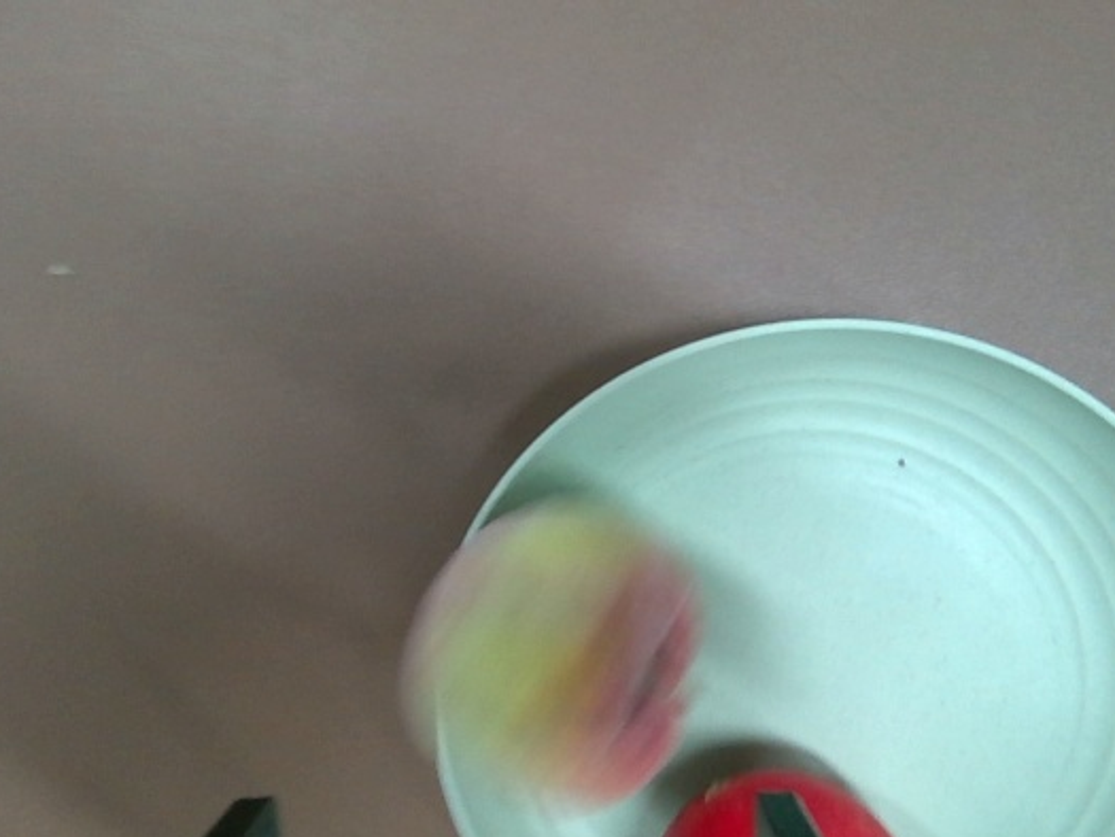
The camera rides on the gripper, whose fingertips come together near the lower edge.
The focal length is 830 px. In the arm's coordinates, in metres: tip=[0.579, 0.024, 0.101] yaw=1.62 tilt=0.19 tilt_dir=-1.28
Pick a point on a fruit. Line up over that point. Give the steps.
Fruit: pixel (551, 642)
Where the gripper would land: (564, 712)
Offset right in the picture ≈ -0.003 m
Offset up in the picture ≈ 0.019 m
Picture right, in the arm's axes = (cos(yaw), sin(yaw)) = (cos(1.62), sin(1.62)) = (-0.049, 0.999)
Picture up, in the arm's axes = (-sin(yaw), cos(yaw)) = (-0.999, -0.049)
Move = offset right · picture right + offset up · picture up = -0.003 · (-0.049, 0.999) + 0.019 · (-0.999, -0.049) = (-0.019, -0.004) m
Goal = tip + move = (0.579, 0.024) + (-0.019, -0.004) = (0.560, 0.020) m
Length of the move = √((-0.019)² + (-0.004)²) = 0.019 m
Already lined up (within 0.02 m)? 0.019 < 0.02, so yes
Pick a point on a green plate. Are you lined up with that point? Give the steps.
Green plate: pixel (975, 600)
Where the gripper would land: (564, 712)
Offset right in the picture ≈ 0.112 m
Offset up in the picture ≈ 0.023 m
Picture right, in the arm's axes = (cos(yaw), sin(yaw)) = (cos(1.62), sin(1.62)) = (-0.049, 0.999)
Picture up, in the arm's axes = (-sin(yaw), cos(yaw)) = (-0.999, -0.049)
Move = offset right · picture right + offset up · picture up = 0.112 · (-0.049, 0.999) + 0.023 · (-0.999, -0.049) = (-0.028, 0.111) m
Goal = tip + move = (0.579, 0.024) + (-0.028, 0.111) = (0.551, 0.135) m
Length of the move = √((-0.028)² + 0.111²) = 0.114 m
Lined up (within 0.02 m)? 0.114 ≥ 0.02, so no
